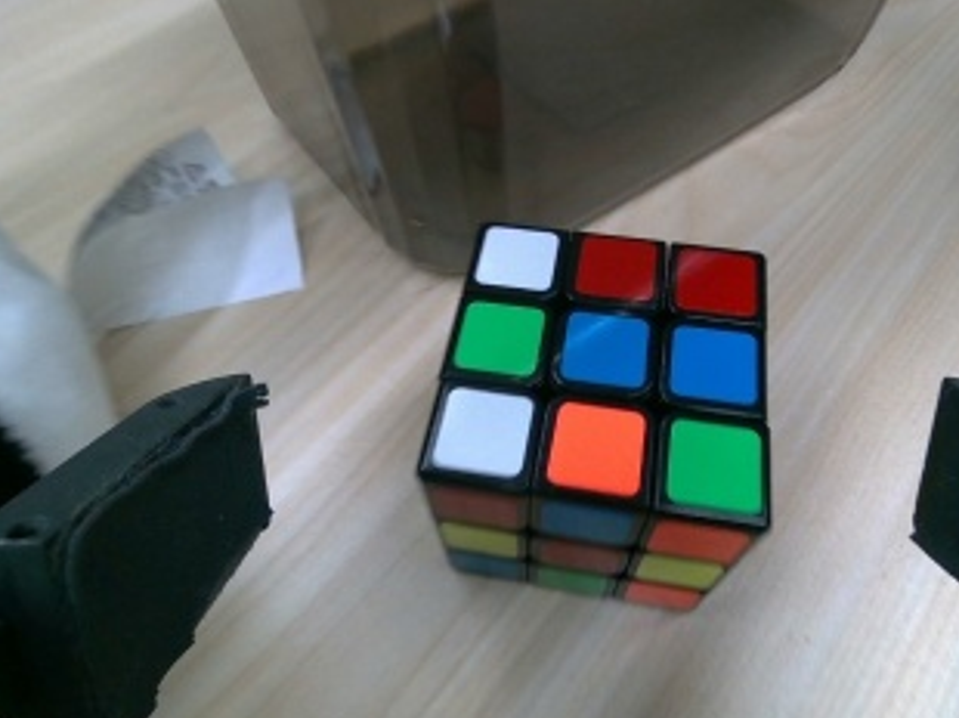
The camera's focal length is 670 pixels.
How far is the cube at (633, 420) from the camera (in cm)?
11.0
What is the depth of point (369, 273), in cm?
20.3
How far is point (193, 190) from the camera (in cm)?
19.5
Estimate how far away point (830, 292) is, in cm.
19.6
